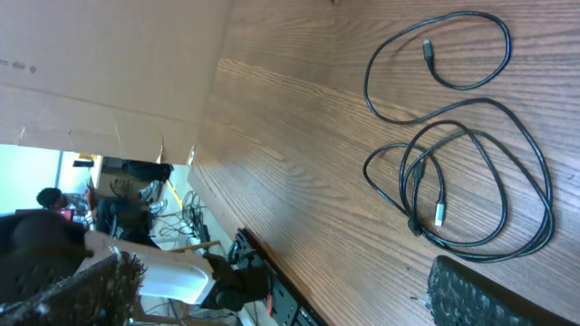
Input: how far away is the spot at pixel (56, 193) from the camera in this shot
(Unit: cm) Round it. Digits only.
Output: 330
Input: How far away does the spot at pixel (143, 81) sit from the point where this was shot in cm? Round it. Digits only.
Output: 83
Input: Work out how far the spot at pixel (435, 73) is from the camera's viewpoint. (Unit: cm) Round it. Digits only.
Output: 39
